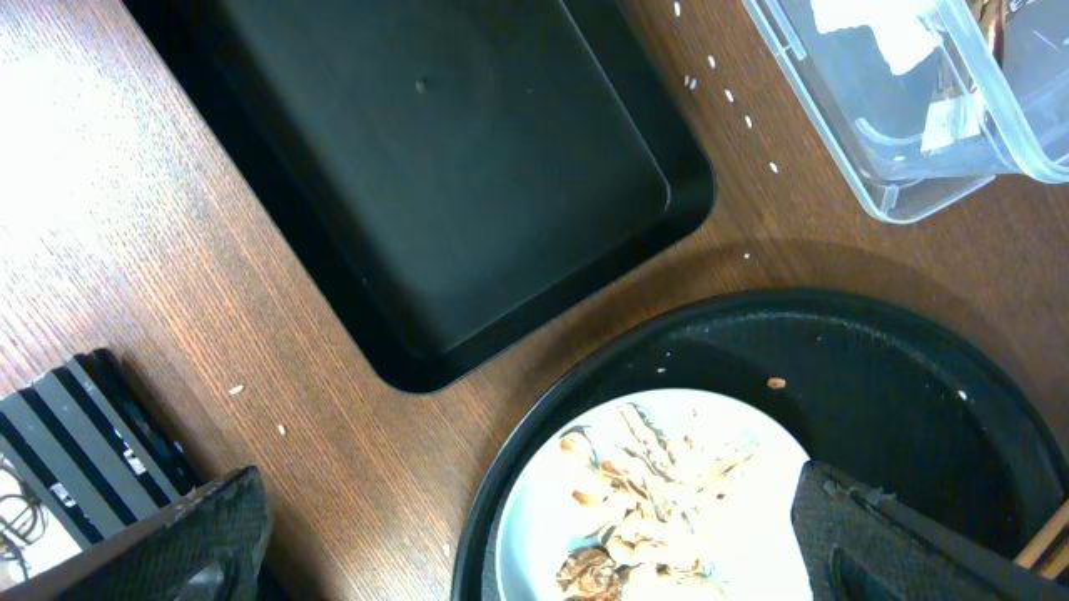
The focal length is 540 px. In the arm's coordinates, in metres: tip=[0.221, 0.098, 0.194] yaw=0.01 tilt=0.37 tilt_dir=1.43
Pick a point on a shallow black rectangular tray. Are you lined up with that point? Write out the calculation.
Shallow black rectangular tray: pixel (455, 134)
Where the gripper would land: (512, 334)
Offset right in the image ≈ -0.030 m
Offset up in the image ≈ 0.104 m
Image right, in the arm's axes = (cos(yaw), sin(yaw)) = (cos(0.01), sin(0.01)) = (1.000, 0.010)
Image up, in the arm's axes = (-sin(yaw), cos(yaw)) = (-0.010, 1.000)
Move = offset right × image right + offset up × image up = -0.030 × (1.000, 0.010) + 0.104 × (-0.010, 1.000) = (-0.031, 0.104) m
Goal = tip + move = (0.221, 0.098) + (-0.031, 0.104) = (0.190, 0.202) m
Length of the move = √((-0.031)² + 0.104²) = 0.109 m
Lined up (within 0.02 m)? 0.109 ≥ 0.02, so no
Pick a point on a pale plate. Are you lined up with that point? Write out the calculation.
Pale plate: pixel (759, 573)
Where the gripper would land: (512, 334)
Offset right in the image ≈ 0.146 m
Offset up in the image ≈ -0.144 m
Image right, in the arm's axes = (cos(yaw), sin(yaw)) = (cos(0.01), sin(0.01)) = (1.000, 0.010)
Image up, in the arm's axes = (-sin(yaw), cos(yaw)) = (-0.010, 1.000)
Move = offset right × image right + offset up × image up = 0.146 × (1.000, 0.010) + (-0.144) × (-0.010, 1.000) = (0.147, -0.143) m
Goal = tip + move = (0.221, 0.098) + (0.147, -0.143) = (0.368, -0.045) m
Length of the move = √(0.147² + (-0.143)²) = 0.205 m
Lined up (within 0.02 m)? 0.205 ≥ 0.02, so no
